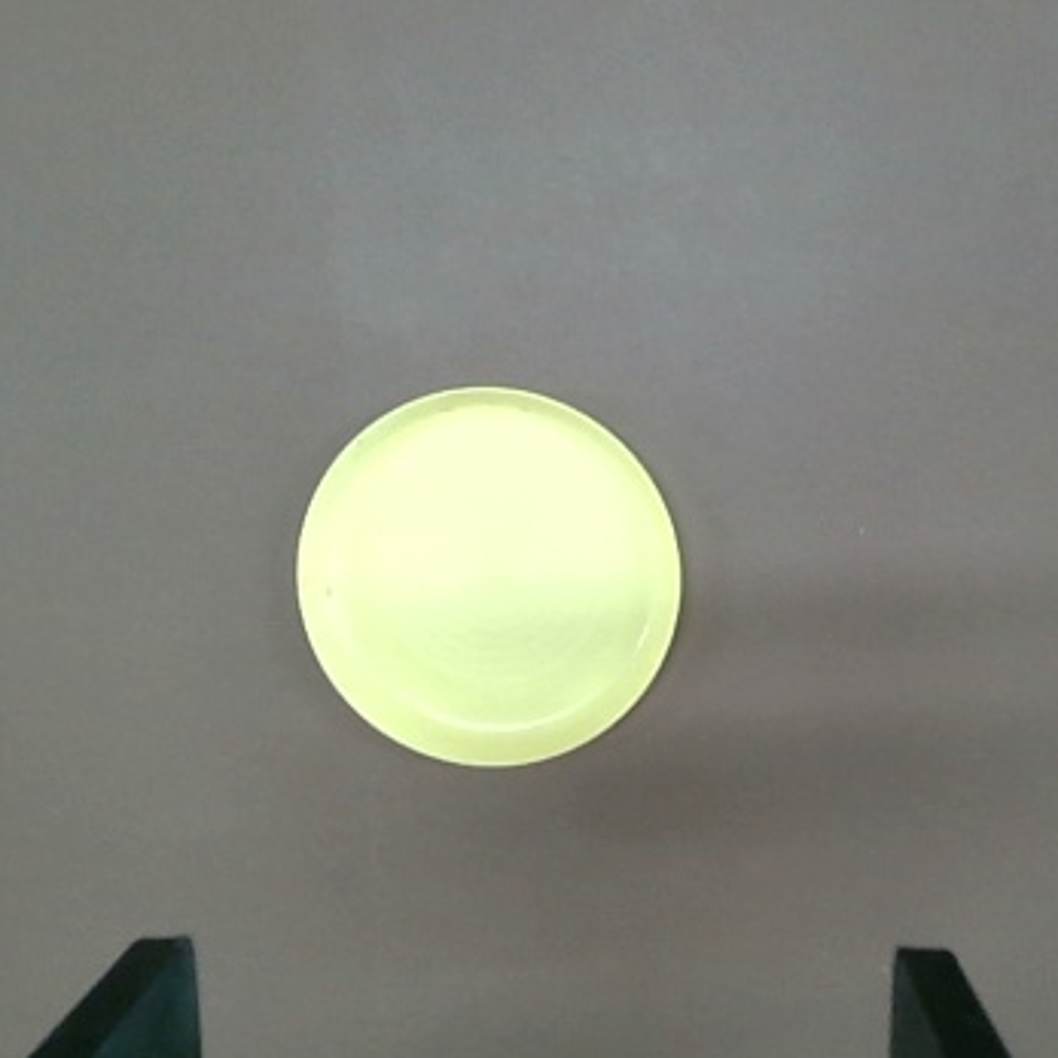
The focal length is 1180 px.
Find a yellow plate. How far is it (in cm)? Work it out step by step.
Pixel: (486, 574)
Edges: (353, 442), (623, 711)
Size in pixels = sqrt((623 - 353)**2 + (711 - 442)**2) = 381 px
Real size ~ 18.6 cm
Depth = focal length * real size / size in pixels = 1180 * 18.6 / 381 = 57.6 cm
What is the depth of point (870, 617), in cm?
58.2
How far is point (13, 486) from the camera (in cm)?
58.9
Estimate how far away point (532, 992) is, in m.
0.612
